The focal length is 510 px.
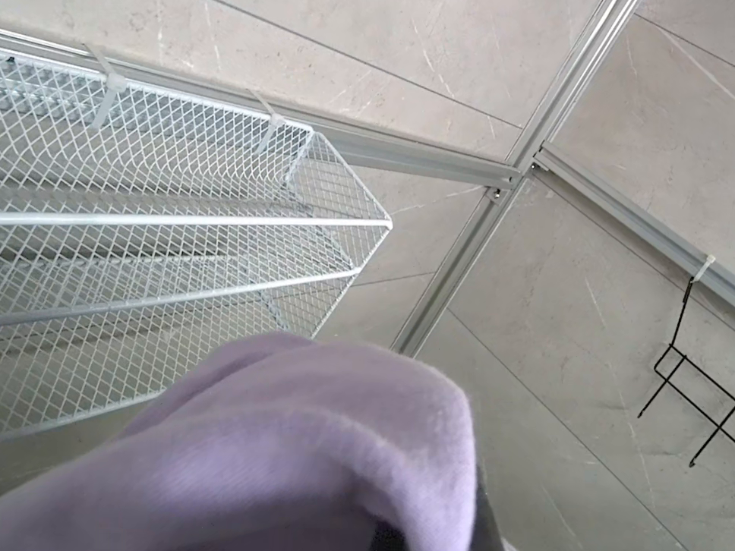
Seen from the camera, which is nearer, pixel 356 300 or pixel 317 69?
pixel 317 69

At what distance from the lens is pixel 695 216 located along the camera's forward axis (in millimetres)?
603

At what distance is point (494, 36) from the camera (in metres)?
0.517

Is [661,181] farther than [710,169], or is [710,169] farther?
[661,181]

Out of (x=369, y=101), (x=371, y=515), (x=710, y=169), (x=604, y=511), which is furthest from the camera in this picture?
(x=604, y=511)

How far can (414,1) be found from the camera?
1.355ft

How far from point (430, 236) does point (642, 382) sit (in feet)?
1.125

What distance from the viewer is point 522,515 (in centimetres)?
79.8

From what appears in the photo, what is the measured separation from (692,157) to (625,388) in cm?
30.4

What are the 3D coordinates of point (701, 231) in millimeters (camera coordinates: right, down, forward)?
(430, -53, 600)

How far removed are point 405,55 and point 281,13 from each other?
0.465ft

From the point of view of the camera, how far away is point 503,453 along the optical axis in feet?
2.653

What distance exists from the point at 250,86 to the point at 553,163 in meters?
0.473

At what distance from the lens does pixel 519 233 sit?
2.490 ft

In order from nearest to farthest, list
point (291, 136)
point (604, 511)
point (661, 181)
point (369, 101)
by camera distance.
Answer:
point (291, 136)
point (369, 101)
point (661, 181)
point (604, 511)

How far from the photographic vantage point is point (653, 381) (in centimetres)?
65.5

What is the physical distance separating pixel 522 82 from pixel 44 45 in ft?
1.702

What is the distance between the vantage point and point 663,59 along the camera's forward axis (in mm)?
607

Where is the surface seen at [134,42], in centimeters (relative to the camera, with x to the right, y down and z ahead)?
(-13.3, -12.8, 30.5)

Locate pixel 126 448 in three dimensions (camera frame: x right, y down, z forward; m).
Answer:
(-0.039, 0.026, 0.097)

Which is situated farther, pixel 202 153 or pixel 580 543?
pixel 580 543

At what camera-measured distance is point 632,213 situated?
2.058 ft

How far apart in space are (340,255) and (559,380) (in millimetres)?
501
